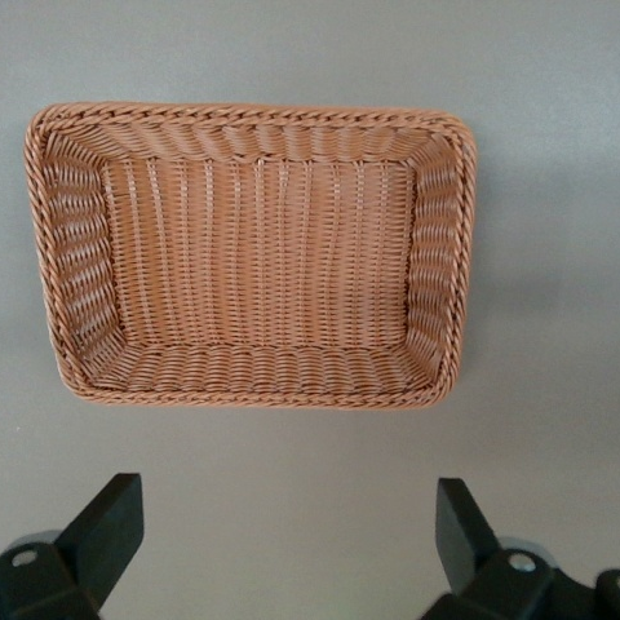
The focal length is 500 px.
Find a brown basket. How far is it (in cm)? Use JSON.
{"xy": [255, 115], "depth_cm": 37.0}
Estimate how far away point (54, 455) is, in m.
0.522
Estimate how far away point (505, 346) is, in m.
0.492
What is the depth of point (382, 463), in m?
0.529
